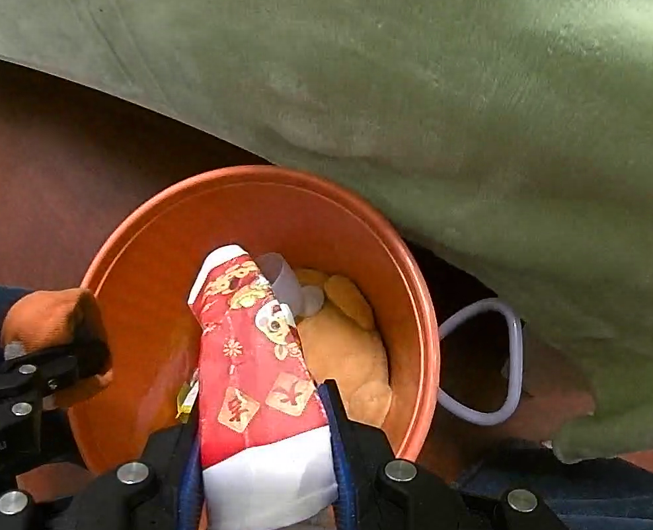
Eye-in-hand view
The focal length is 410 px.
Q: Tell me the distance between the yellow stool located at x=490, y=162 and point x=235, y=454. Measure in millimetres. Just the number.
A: Yellow stool not visible
Q: Is a green blanket in the frame?
A: Yes
Q: Find the distance between point x=316, y=284 and point x=191, y=525. Measure in millimetres. Just the number.
A: 299
